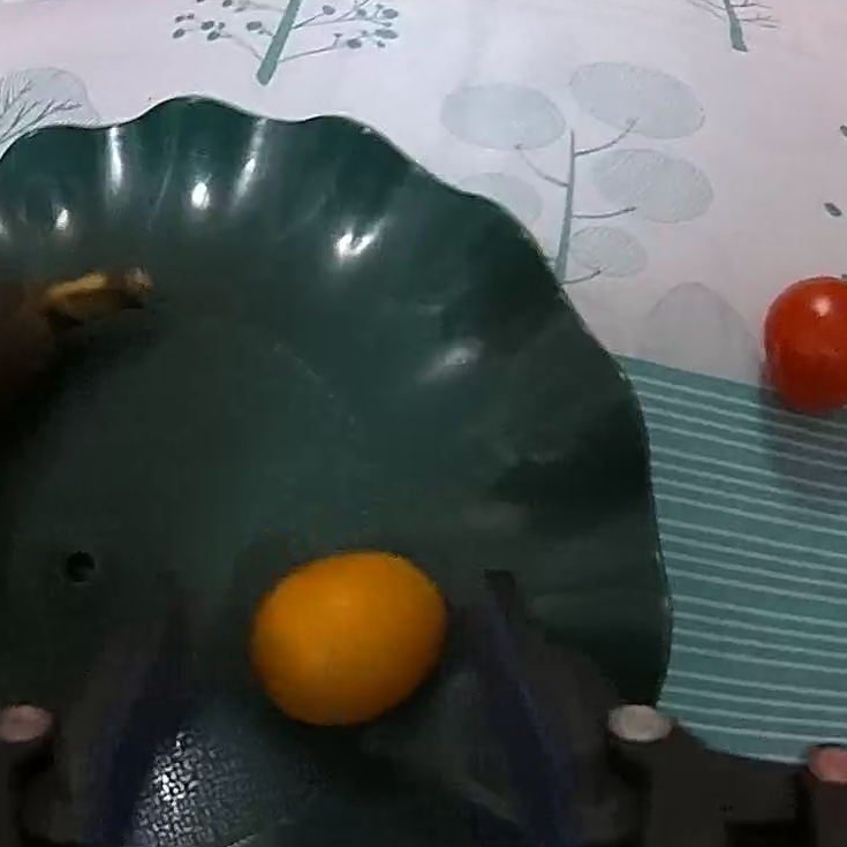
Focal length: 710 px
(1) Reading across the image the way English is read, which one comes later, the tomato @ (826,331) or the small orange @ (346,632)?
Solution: The tomato
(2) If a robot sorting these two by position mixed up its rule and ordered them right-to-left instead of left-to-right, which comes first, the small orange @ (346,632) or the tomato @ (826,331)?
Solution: The tomato
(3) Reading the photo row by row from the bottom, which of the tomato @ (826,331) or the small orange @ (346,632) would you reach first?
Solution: The small orange
